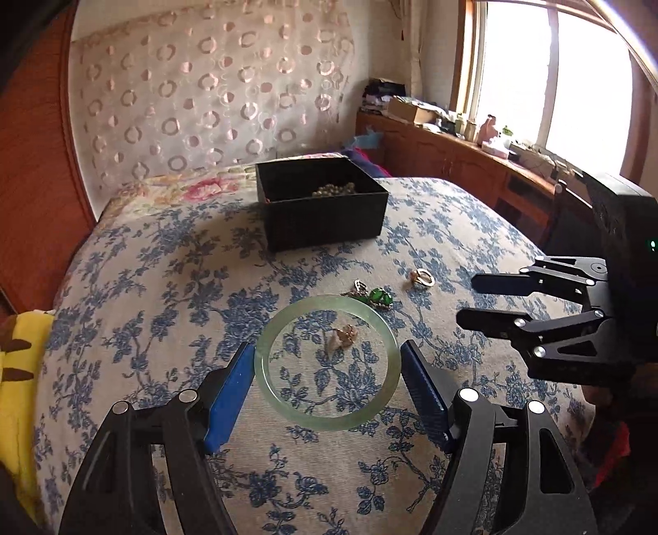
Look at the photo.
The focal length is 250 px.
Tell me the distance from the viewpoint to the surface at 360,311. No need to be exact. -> Somewhere near 127 millimeters.
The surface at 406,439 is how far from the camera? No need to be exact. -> I'd say 131 millimeters.
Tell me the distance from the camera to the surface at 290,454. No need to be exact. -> Its depth is about 122 millimeters.
